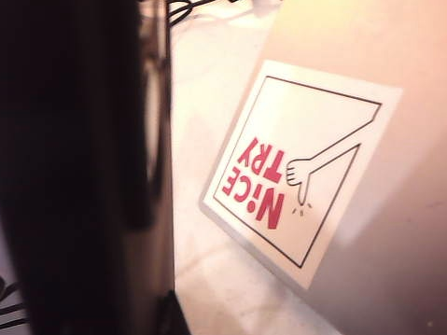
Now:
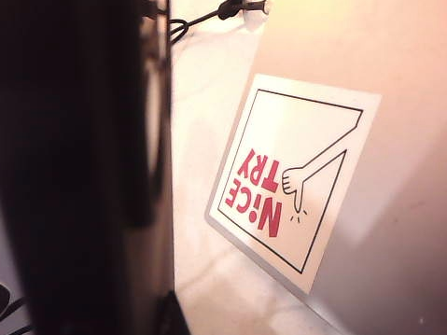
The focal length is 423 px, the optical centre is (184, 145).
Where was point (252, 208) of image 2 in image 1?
[251, 198]
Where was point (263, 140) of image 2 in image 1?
[268, 129]
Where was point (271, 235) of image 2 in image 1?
[270, 227]
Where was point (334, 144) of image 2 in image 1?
[347, 137]
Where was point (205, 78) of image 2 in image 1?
[208, 62]
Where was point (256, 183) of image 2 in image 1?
[257, 172]
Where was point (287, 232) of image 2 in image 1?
[288, 225]
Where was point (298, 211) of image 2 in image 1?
[301, 204]
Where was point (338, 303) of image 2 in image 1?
[339, 301]
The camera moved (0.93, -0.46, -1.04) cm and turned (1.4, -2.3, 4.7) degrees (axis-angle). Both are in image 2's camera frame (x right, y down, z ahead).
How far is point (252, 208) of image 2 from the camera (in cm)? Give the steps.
Match in image 1: (251, 198)
Lens distortion: small
Without the rotation = (251, 198) rotated by (-1.4, 2.3, -4.7) degrees = (273, 203)
Shift in x = 273 − 252 = 21 px
Pixels from centre = 273 − 184 = 89 px
Depth = (focal length × move right − pixels from centre × move ahead) ÷ shift = (423 × 0.93 − 89 × (-1.04)) ÷ 21 = (393.39 − (-92.56)) ÷ 21 = 485.95 ÷ 21 = 23.1 cm
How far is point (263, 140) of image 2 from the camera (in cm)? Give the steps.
Match in image 1: (268, 129)
Lens distortion: small
Without the rotation = (268, 129) rotated by (-1.4, 2.3, -4.7) degrees = (285, 132)
Shift in x = 285 − 263 = 22 px
Pixels from centre = 285 − 184 = 101 px
Depth = (focal length × move right − pixels from centre × move ahead) ÷ shift = (423 × 0.93 − 101 × (-1.04)) ÷ 22 = (393.39 − (-105.04)) ÷ 22 = 498.43 ÷ 22 = 22.7 cm
